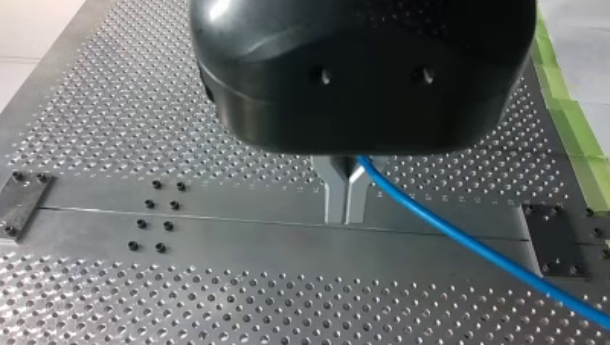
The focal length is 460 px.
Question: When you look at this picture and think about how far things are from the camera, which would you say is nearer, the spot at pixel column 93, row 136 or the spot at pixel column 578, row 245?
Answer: It looks like the spot at pixel column 578, row 245 is nearer.

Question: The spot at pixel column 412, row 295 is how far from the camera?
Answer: I'd say 48.0 cm.

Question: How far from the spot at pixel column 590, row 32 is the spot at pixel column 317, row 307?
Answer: About 73.6 cm, straight-line.

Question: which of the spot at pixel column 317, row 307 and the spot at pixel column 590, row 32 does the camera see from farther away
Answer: The spot at pixel column 590, row 32 lies farther out.

